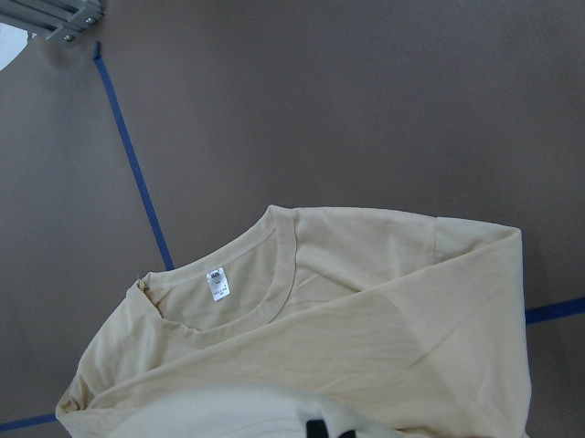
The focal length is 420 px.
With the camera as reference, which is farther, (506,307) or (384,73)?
(384,73)

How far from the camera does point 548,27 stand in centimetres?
27.1

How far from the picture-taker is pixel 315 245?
34.3cm

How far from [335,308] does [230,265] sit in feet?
0.340

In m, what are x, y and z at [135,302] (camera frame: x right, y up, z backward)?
(-0.158, -0.085, -0.424)

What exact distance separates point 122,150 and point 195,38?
0.132 meters

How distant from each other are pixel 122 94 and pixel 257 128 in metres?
0.155

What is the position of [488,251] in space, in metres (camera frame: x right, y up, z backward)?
(0.131, -0.023, -0.283)

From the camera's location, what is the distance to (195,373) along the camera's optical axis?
15.88 inches

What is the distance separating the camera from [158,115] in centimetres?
40.1

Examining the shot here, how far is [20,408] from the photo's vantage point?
0.527m

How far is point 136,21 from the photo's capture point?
0.401 metres

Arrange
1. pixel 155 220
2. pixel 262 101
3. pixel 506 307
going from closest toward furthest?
pixel 506 307 < pixel 262 101 < pixel 155 220

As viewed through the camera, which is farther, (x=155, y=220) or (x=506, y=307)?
(x=155, y=220)

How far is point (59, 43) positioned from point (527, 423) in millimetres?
537

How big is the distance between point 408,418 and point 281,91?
0.278 metres

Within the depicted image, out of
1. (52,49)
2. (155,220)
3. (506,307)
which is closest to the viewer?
(506,307)

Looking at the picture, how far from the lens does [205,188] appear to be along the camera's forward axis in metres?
0.387

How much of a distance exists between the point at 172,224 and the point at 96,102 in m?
0.153

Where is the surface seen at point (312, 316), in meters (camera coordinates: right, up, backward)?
(0.015, -0.081, -0.346)

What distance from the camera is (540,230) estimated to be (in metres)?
0.283

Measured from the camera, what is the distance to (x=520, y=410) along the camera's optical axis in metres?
0.286

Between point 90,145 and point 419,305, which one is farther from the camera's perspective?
point 90,145
